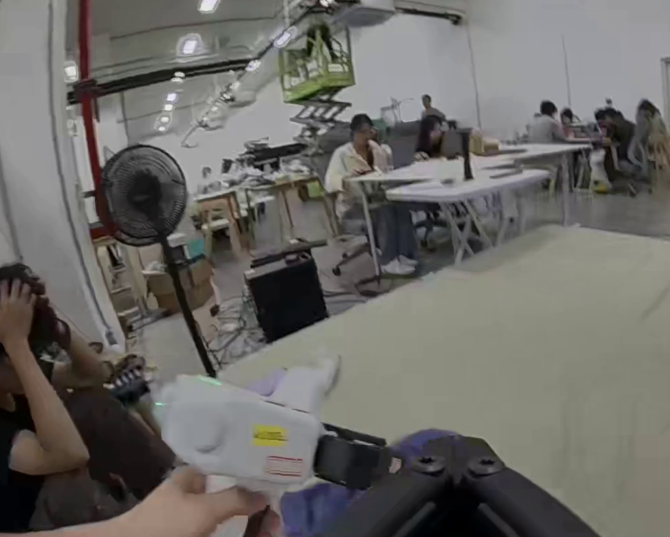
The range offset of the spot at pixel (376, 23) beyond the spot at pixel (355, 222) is 3.45 metres.
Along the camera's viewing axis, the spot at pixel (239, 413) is 0.29 metres out.
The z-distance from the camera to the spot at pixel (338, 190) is 2.68 metres.
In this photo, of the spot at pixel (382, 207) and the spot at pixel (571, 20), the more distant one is the spot at pixel (571, 20).
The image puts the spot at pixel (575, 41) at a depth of 5.48 metres.
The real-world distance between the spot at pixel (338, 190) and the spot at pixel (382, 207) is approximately 0.34 metres.
